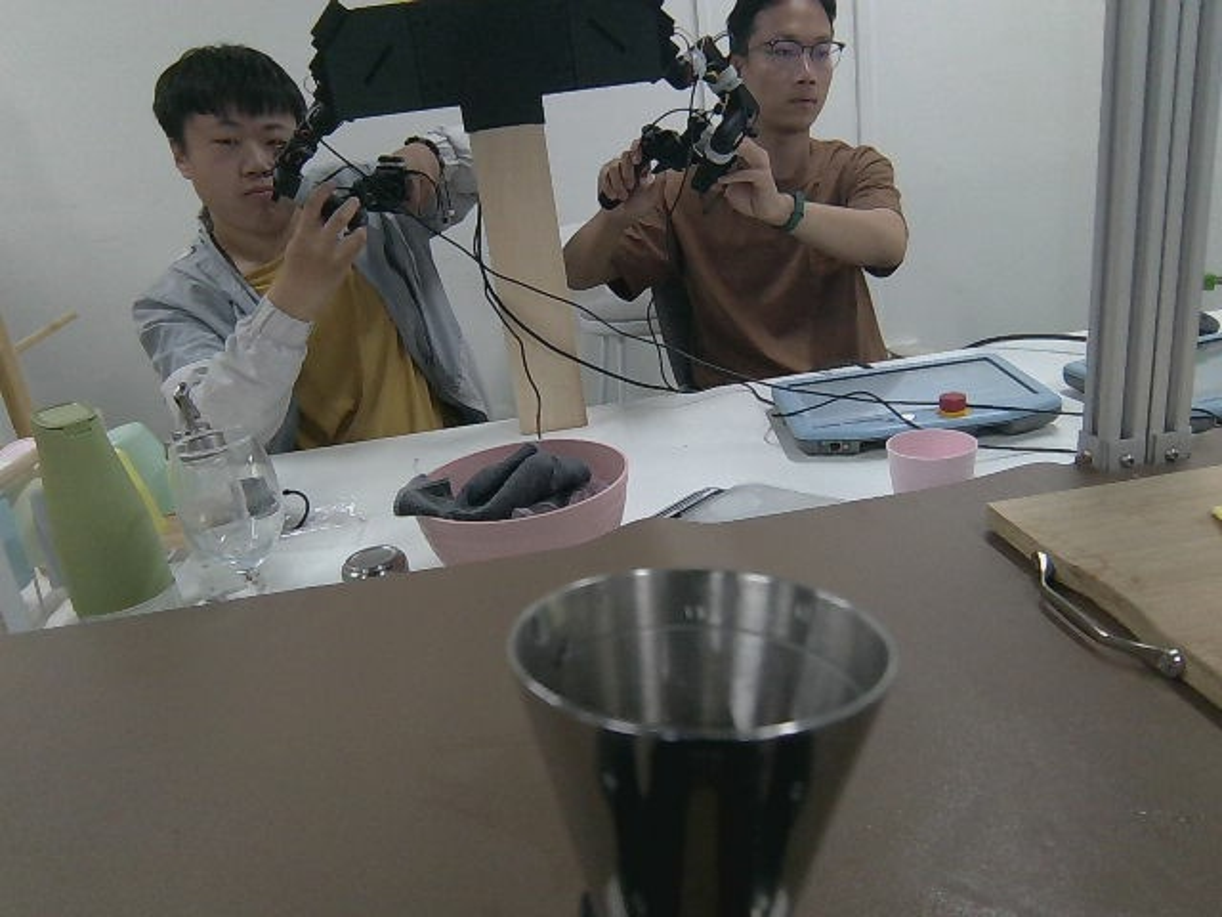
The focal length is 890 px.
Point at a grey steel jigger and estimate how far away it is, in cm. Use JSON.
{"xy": [718, 803], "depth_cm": 17.7}
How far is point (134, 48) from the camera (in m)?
2.165
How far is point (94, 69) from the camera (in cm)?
216.5
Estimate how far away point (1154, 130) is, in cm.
54.1
